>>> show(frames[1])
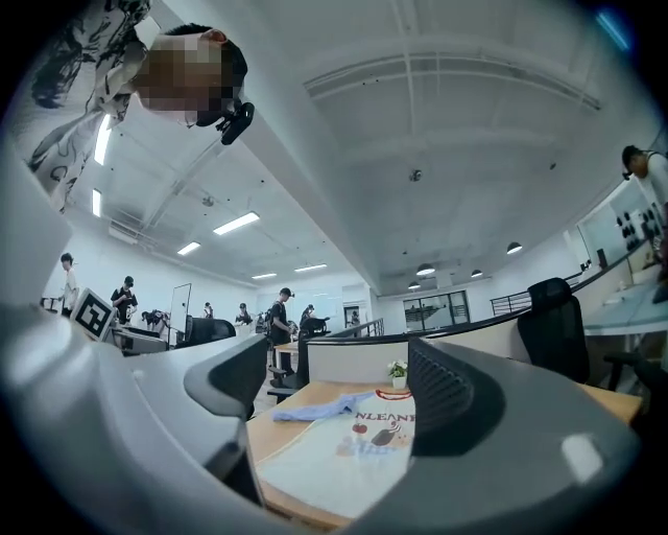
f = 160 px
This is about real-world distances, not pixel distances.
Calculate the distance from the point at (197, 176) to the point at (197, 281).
3.9 m
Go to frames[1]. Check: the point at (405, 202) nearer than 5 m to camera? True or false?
True
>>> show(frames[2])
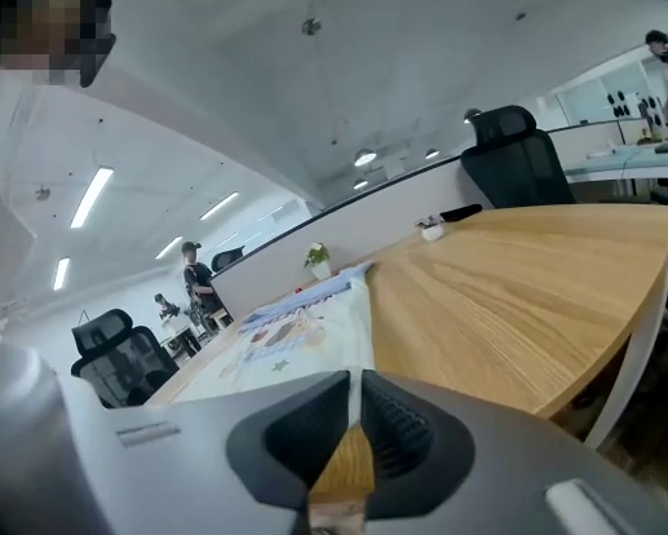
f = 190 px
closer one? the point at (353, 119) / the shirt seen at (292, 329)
The shirt seen at (292, 329)
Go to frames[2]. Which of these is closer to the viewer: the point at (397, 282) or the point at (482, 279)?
The point at (482, 279)
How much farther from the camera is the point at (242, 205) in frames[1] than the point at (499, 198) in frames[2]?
2.8 m
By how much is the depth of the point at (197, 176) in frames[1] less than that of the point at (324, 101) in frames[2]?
0.9 m
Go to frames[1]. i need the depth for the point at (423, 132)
1.9 m
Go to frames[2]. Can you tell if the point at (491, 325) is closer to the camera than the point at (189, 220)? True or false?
True
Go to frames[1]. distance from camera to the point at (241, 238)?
4.7 m
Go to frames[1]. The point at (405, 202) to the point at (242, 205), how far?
3.9 m
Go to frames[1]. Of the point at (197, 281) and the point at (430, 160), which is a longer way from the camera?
The point at (197, 281)
